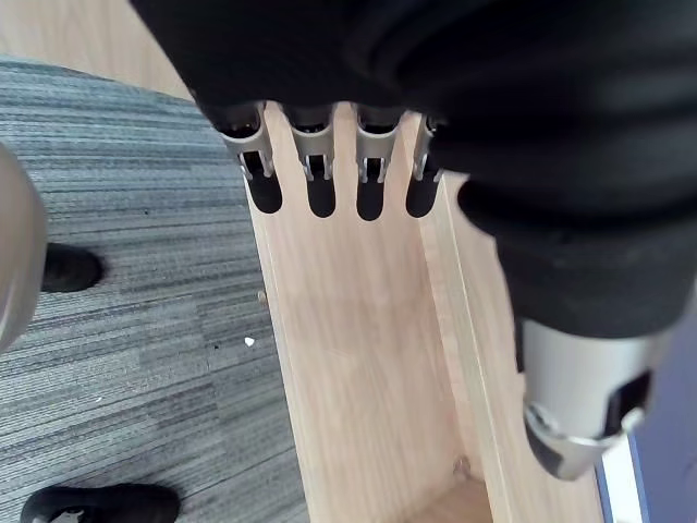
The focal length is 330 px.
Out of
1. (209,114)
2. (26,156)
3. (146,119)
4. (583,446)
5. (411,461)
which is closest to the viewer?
(583,446)

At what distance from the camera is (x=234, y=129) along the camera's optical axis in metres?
0.110

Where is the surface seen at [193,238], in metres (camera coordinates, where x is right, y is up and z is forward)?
(-0.284, 0.055, 0.568)

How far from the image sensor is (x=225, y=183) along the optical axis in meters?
0.607

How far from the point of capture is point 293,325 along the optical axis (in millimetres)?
568

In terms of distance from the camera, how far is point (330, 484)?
571mm

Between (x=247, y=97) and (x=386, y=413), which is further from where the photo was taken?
(x=386, y=413)

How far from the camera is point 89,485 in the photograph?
1.512ft

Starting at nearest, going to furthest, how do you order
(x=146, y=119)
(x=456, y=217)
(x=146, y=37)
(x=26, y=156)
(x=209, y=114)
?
1. (x=209, y=114)
2. (x=456, y=217)
3. (x=146, y=37)
4. (x=26, y=156)
5. (x=146, y=119)

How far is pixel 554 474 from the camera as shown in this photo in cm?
7.2

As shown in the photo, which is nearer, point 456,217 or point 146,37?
point 456,217

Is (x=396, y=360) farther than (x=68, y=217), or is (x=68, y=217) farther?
(x=396, y=360)

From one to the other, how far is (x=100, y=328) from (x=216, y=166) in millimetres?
322

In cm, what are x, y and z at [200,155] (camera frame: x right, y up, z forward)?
(-28.1, 20.5, 59.0)

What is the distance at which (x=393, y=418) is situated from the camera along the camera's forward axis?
0.648 metres

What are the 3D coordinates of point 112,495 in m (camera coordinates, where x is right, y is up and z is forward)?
(-0.348, -0.318, 0.464)

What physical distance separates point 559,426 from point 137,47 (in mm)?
581

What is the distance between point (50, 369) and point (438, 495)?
71.2 cm

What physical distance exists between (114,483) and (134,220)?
390 mm

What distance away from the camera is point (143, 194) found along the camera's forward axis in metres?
0.537

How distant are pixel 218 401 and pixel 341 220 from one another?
385mm

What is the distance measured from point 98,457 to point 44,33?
56.0cm

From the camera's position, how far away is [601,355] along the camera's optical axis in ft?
0.162
